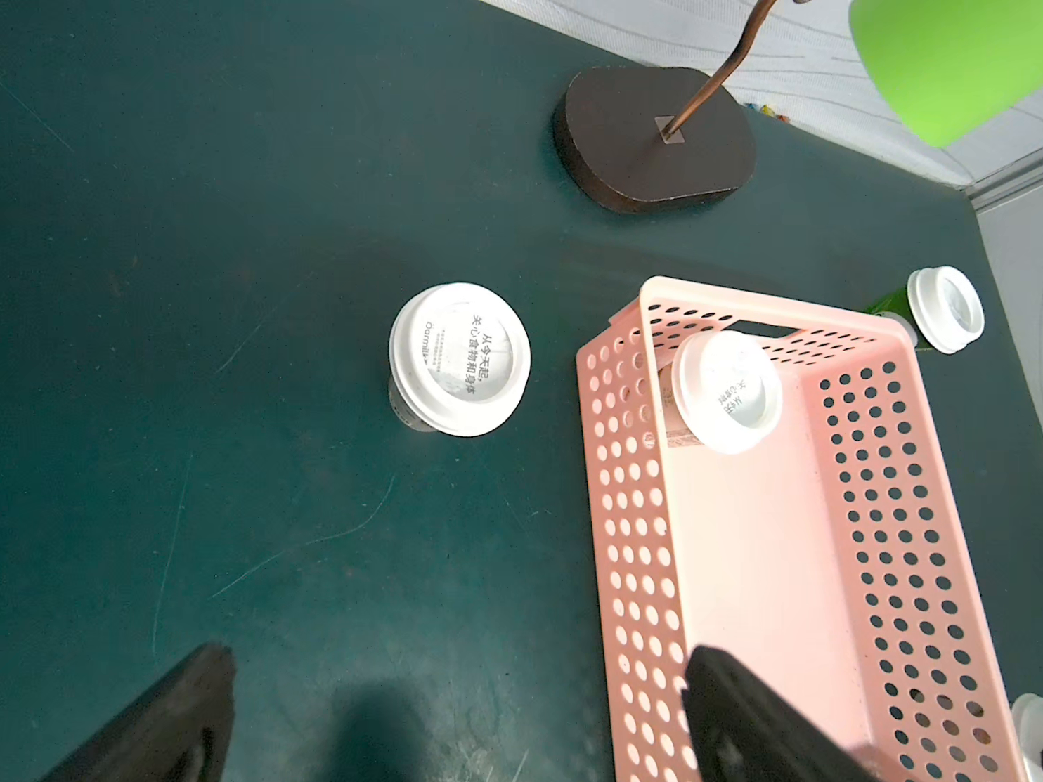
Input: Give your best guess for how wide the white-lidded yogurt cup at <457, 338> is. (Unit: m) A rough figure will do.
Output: 0.07
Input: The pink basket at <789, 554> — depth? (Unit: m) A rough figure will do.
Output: 0.37
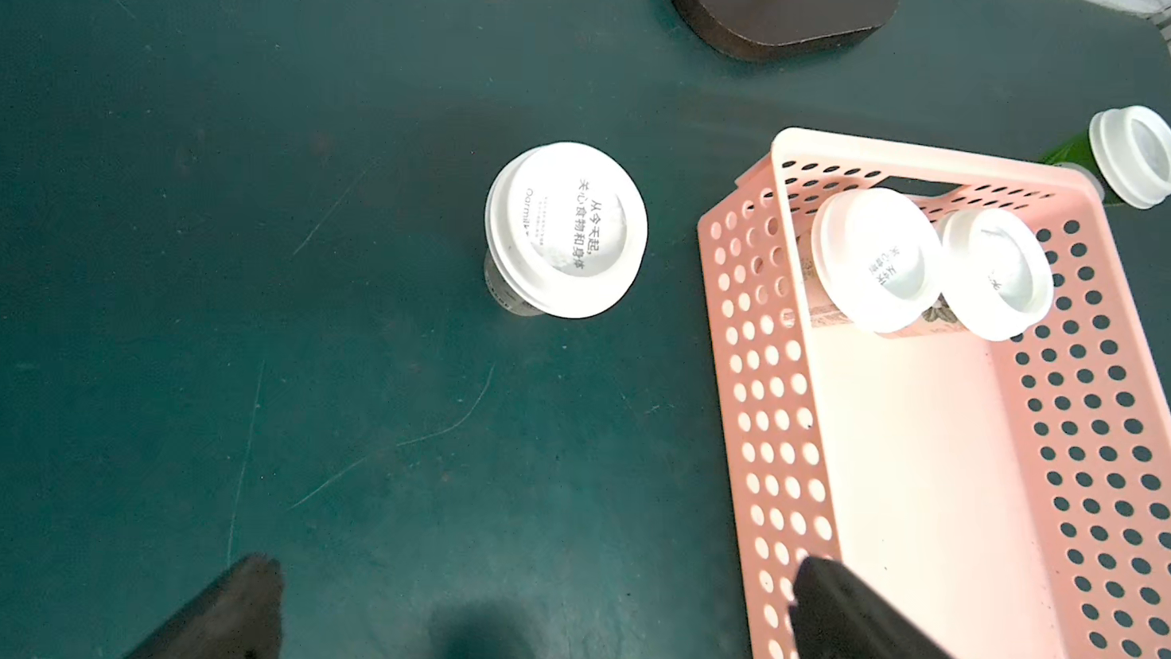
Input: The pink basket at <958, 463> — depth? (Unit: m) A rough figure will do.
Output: 0.35
